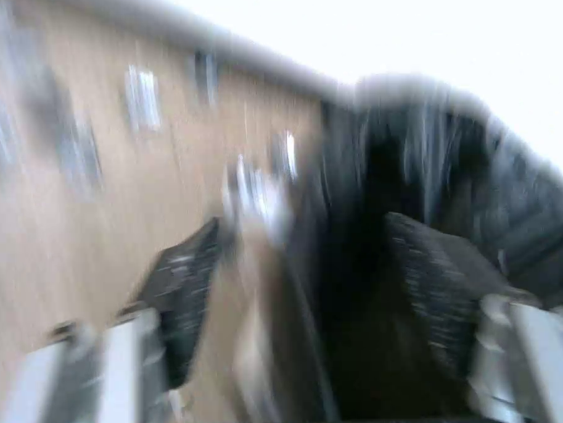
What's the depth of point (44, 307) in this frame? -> 34.1 centimetres
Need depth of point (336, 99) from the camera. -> 56.2 centimetres
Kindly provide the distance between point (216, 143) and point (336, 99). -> 23.0 centimetres
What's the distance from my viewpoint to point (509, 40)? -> 45.7 centimetres
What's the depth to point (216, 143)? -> 51.1 centimetres
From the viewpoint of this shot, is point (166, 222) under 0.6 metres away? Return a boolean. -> true
